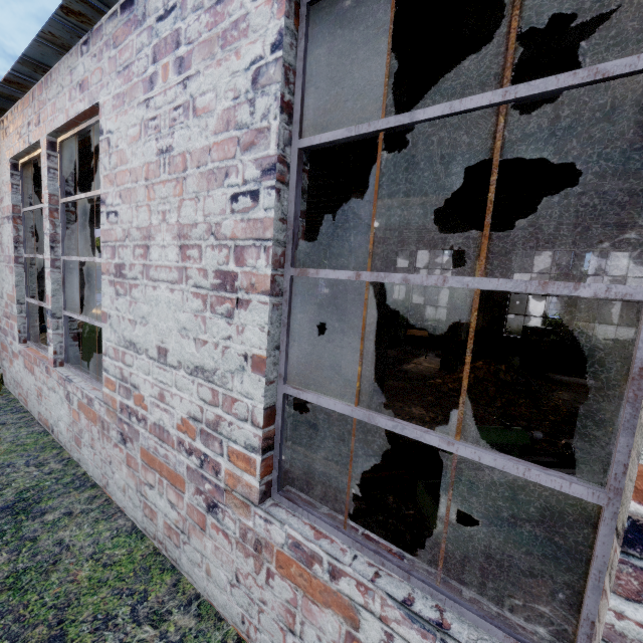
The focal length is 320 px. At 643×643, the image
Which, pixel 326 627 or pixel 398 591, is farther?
pixel 326 627

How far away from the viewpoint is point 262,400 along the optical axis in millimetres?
2096

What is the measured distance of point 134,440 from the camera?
325 centimetres

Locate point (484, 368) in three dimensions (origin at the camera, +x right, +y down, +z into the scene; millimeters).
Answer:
(4420, 1265, 8703)

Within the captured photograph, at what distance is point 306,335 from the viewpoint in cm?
1346

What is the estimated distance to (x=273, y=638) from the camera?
2.17 metres

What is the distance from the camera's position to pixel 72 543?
3070 mm

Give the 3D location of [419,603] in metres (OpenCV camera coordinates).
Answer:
(0.49, 1.40, 1.59)

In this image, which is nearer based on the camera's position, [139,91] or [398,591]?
[398,591]

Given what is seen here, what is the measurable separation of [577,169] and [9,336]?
33.8 ft

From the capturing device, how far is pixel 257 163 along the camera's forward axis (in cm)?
199

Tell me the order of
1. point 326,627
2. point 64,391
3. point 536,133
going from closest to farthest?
1. point 326,627
2. point 536,133
3. point 64,391

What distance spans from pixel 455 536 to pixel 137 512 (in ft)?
10.0

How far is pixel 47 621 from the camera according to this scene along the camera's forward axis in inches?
94.1

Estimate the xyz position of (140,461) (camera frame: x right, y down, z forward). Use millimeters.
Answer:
(-1803, 1394, 3197)

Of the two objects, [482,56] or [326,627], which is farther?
[482,56]

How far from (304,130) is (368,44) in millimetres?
1638

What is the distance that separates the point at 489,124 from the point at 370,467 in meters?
4.52

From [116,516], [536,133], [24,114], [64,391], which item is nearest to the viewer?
[116,516]

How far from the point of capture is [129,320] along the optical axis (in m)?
3.15

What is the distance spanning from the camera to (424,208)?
20.2ft

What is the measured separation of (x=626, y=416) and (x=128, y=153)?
153 inches

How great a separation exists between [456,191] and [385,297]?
3.12 m
